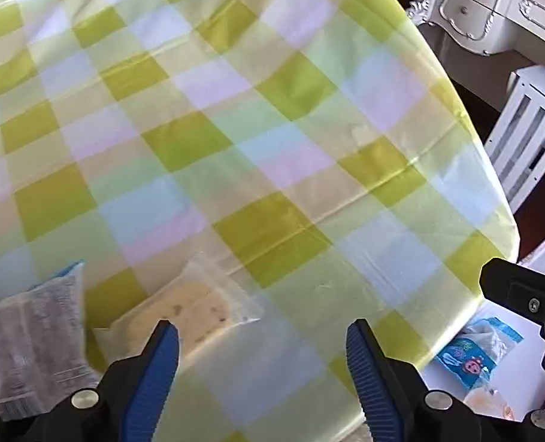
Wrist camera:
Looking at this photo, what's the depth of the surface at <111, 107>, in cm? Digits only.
29.8

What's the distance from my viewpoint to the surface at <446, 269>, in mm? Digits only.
231

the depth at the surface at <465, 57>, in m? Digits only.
1.527

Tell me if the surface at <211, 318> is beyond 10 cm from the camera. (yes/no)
yes

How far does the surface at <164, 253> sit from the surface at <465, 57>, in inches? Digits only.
73.4

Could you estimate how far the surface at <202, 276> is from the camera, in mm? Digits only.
195

